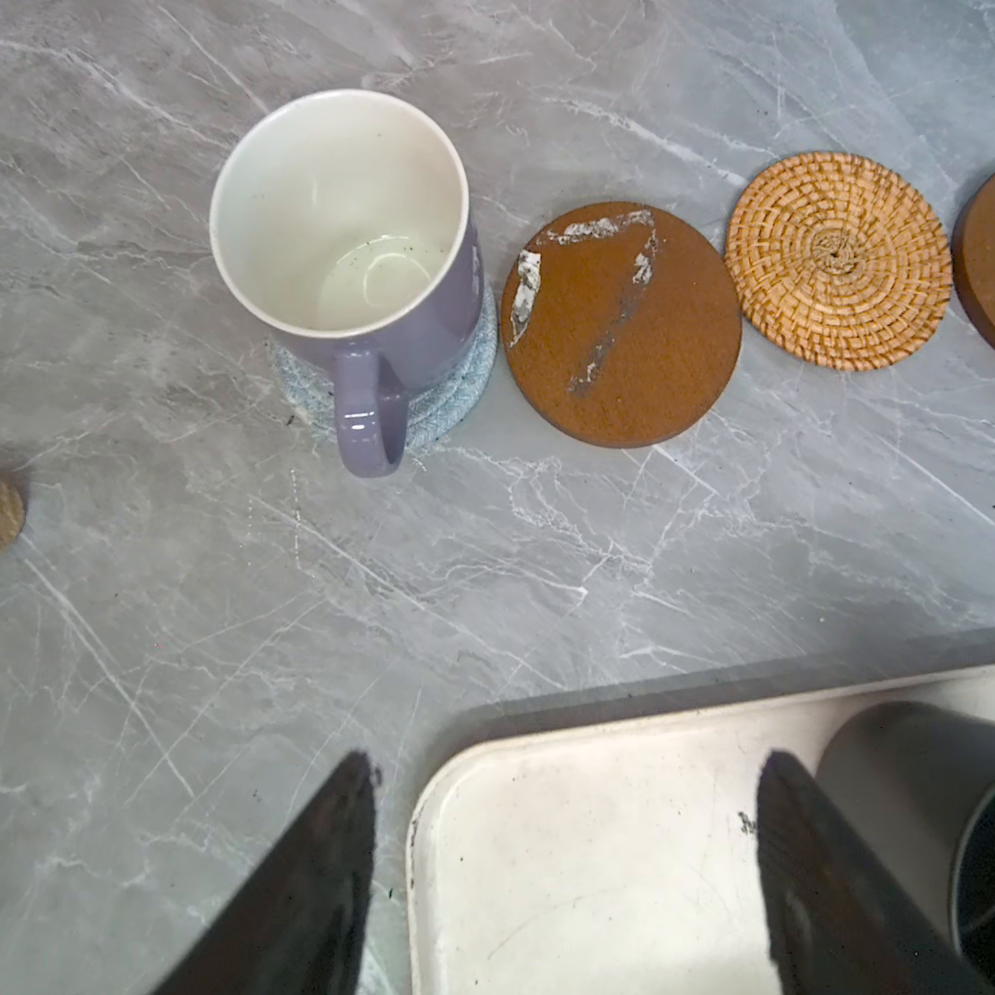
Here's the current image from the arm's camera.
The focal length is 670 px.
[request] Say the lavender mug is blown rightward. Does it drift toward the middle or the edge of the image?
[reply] The middle
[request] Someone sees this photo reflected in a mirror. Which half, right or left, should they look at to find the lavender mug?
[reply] Right
